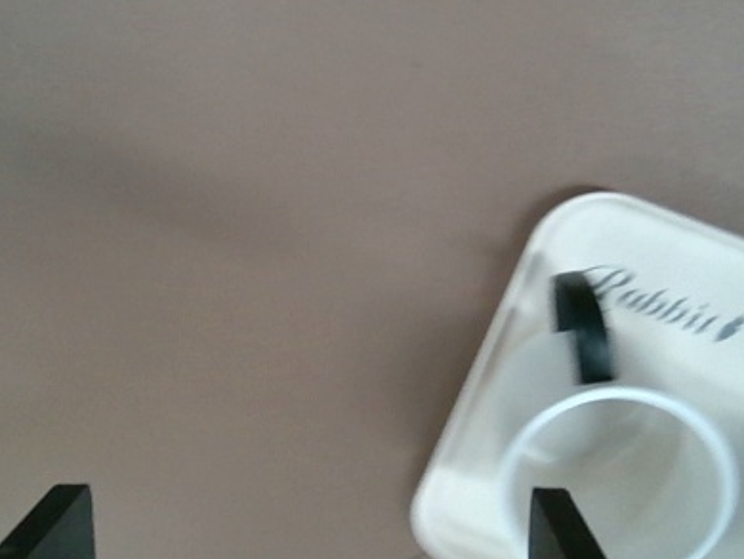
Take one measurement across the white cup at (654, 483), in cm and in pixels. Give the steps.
True span ≈ 9.4 cm
Edges: (502, 465), (737, 494)
Apparent span = √((737 − 502)² + (494 − 465)²) = 237 px
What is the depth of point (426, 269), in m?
0.37
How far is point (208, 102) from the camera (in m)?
0.36
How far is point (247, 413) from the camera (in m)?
0.41
